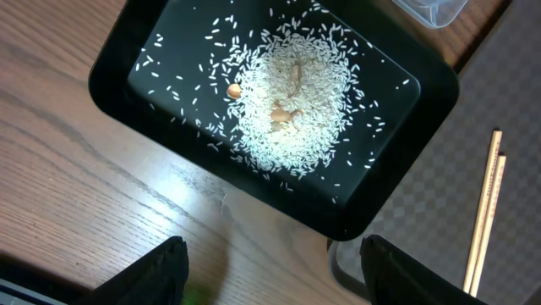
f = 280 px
With the gripper as reference, the black tray at <393, 59> sits to the right.
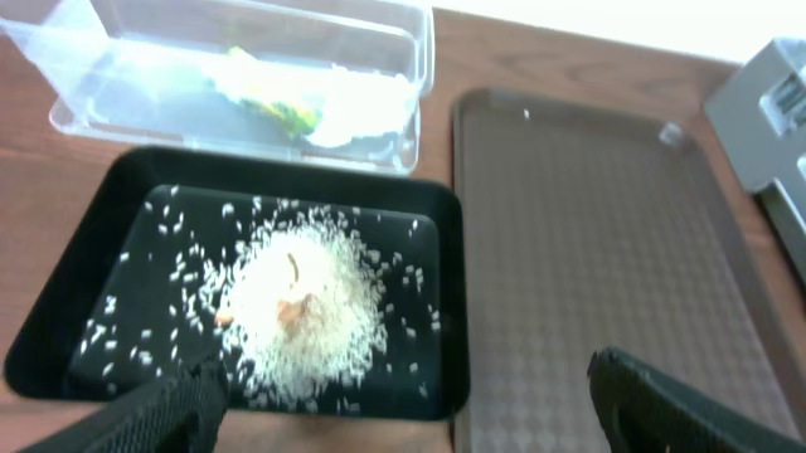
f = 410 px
With the gripper as reference, the black tray at <45, 370> sits to the left.
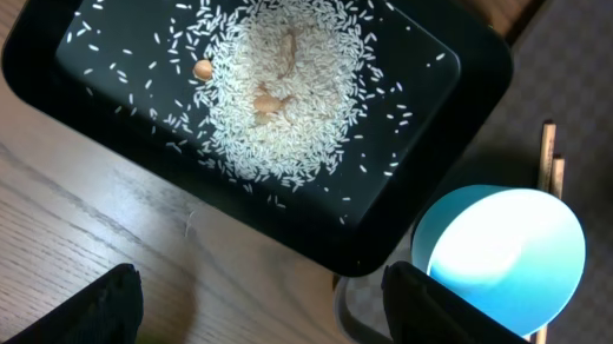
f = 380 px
With the gripper as reference, the black tray at <454, 86> sits to the right.
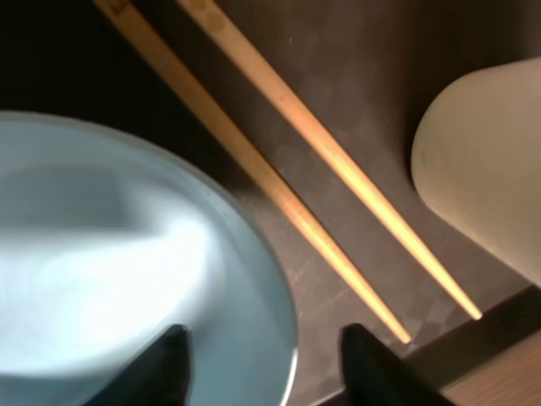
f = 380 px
With the gripper as reference, the bowl at <71, 244> sits to the left.
